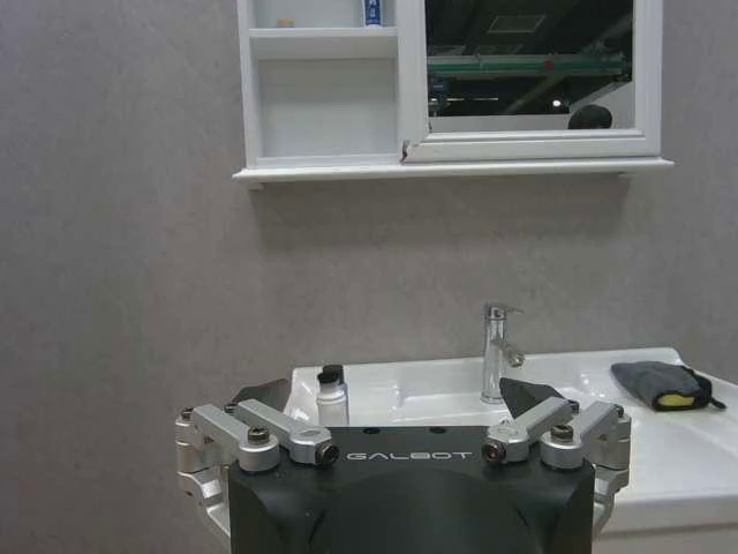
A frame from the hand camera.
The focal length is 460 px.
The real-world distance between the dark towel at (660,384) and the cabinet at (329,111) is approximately 800 millimetres.
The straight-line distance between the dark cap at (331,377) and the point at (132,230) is 562 millimetres.
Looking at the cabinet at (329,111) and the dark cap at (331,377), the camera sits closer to the dark cap.
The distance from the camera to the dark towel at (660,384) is 805 millimetres.
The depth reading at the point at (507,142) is 801 millimetres.
